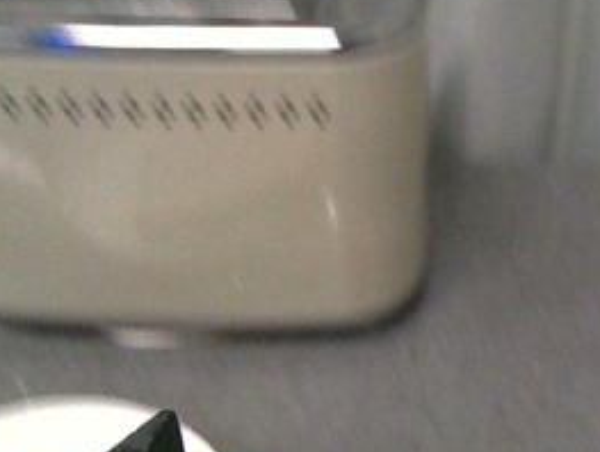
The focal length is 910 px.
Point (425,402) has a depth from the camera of 45.1 centimetres.
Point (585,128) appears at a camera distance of 64.5 centimetres.
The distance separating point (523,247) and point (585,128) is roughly 14.7 centimetres.
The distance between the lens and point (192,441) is 42.2 centimetres.
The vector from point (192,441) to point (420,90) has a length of 19.0 centimetres.
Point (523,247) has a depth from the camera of 54.8 centimetres.
